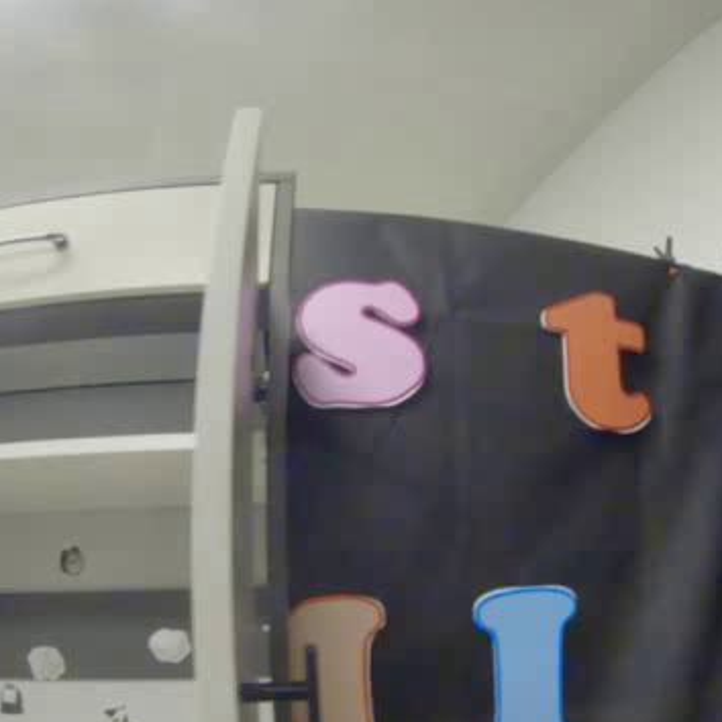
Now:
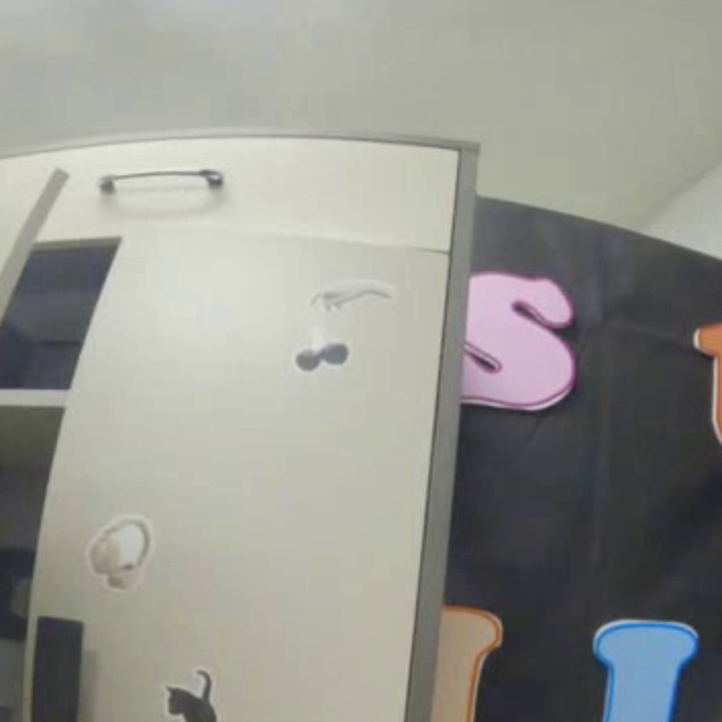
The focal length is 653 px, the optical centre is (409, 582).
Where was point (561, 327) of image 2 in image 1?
[410, 325]
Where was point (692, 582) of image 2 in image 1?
[564, 547]
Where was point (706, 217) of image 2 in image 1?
[564, 202]
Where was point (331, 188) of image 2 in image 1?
[164, 233]
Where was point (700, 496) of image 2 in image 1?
[562, 465]
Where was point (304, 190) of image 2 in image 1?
[141, 237]
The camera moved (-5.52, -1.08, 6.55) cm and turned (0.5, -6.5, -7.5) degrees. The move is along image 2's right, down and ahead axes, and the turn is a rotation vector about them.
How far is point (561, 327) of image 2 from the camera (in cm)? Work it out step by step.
In image 1: (410, 325)
Lens distortion: too large to triangulate
Depth ≈ 84.4 cm
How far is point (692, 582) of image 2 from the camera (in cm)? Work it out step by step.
In image 1: (564, 547)
Lens distortion: too large to triangulate
Depth ≈ 86.2 cm
